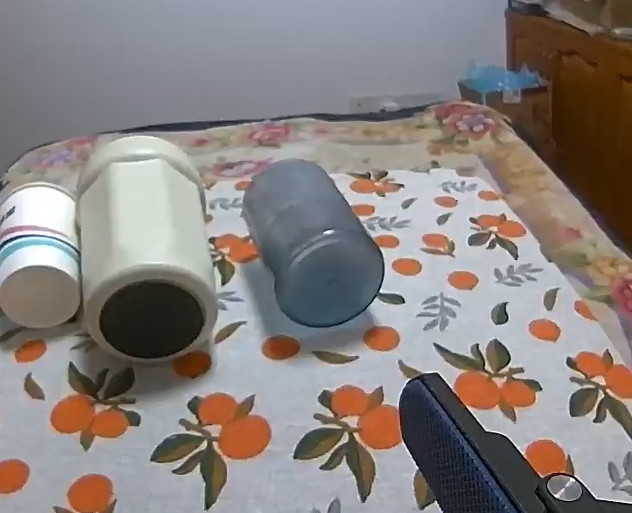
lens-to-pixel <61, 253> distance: 28.4 cm.
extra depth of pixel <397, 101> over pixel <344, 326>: 195.7 cm.
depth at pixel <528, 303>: 30.9 cm.
